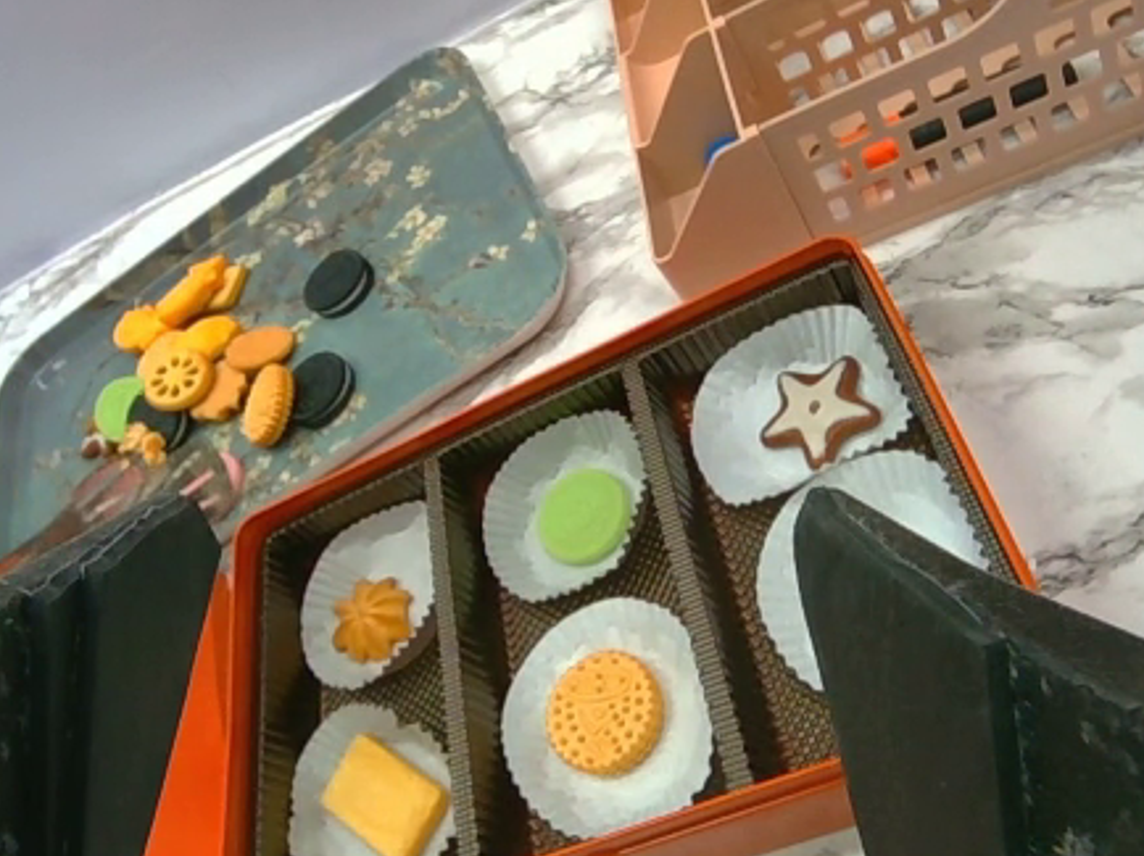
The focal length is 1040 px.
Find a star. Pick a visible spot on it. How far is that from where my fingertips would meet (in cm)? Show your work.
Where the fingertips would meet: pixel (492, 517), depth ≈ 14.9 cm
Star: pixel (821, 414), depth ≈ 42.4 cm
Forward = object depth − fingertip depth = 42.4 − 14.9 = 27.5 cm
Right of the fingertips ≈ 12.4 cm
Down from the fingertips ≈ -0.6 cm
Distance = √(forward² + right² + down²) = √(27.5² + 12.4² + (-0.6)²) = 30.2 cm
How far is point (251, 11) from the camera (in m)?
0.752
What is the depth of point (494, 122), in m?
0.662
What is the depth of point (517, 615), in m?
0.455
